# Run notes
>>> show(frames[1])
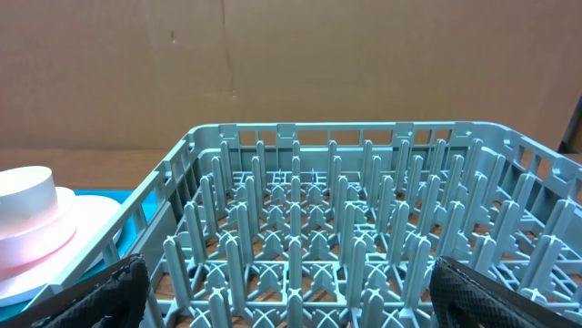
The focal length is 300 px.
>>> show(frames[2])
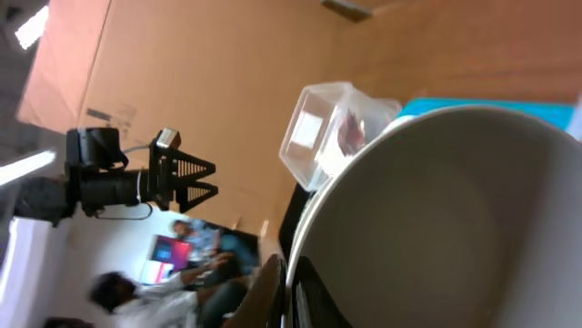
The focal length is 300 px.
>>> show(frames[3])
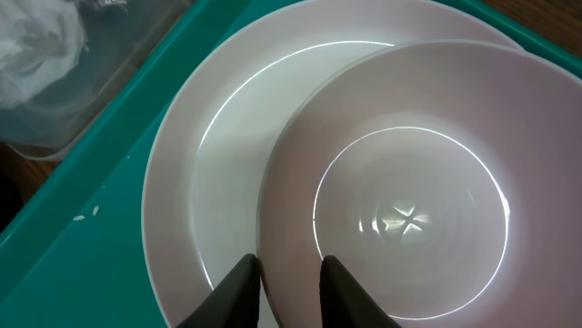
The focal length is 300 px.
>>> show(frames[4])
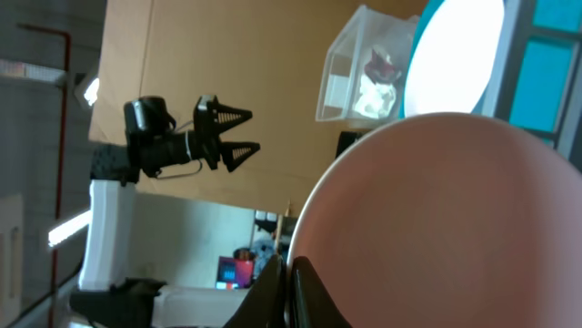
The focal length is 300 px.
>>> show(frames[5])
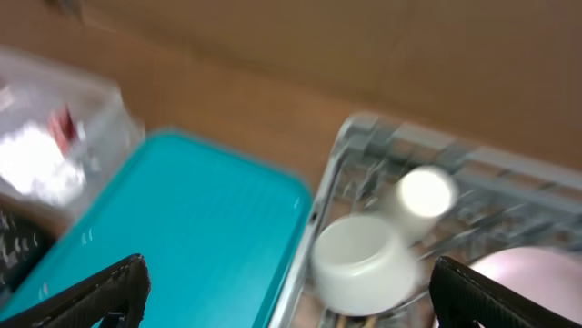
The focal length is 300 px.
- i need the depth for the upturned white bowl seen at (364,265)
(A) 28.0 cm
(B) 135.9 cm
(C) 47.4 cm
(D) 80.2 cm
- A
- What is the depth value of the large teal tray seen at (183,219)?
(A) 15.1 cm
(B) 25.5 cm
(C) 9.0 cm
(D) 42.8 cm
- D
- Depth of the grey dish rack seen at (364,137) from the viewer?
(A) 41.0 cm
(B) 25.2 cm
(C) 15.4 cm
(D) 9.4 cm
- A
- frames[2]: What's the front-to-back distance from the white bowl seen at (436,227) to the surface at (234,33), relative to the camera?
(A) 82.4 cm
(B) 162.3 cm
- A
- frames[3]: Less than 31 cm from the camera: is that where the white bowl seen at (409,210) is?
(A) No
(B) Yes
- B
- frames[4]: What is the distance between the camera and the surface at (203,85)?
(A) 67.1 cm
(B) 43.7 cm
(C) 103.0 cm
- C
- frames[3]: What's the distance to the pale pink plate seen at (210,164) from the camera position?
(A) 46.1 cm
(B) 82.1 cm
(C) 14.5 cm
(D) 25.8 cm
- C
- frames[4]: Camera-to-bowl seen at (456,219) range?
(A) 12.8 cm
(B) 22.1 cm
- A
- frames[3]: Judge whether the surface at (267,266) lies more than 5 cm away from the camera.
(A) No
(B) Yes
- B
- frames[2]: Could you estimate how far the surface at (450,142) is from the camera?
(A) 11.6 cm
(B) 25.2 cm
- A
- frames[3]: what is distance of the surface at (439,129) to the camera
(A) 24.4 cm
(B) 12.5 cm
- B
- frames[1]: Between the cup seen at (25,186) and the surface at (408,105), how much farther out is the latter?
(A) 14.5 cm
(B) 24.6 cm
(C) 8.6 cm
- B
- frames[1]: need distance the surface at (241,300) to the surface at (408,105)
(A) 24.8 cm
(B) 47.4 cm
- B
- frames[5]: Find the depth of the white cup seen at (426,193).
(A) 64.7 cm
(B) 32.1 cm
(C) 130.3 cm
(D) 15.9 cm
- B
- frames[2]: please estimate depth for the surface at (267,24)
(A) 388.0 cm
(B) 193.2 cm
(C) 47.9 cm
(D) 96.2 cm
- D
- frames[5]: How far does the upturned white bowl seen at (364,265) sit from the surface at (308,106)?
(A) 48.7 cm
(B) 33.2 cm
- B
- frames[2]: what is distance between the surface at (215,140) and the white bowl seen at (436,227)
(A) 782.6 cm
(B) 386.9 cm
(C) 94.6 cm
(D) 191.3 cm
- C
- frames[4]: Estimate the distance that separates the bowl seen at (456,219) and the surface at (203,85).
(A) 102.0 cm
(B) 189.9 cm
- A
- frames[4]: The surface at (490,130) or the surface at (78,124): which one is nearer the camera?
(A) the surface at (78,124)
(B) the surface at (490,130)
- B
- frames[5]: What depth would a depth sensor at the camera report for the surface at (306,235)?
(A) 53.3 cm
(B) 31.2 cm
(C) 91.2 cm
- B
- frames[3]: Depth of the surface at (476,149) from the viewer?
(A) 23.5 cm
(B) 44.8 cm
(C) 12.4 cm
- C
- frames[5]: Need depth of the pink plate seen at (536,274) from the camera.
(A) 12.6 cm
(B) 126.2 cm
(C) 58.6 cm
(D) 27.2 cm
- D
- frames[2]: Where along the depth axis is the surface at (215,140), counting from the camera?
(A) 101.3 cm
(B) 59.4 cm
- A
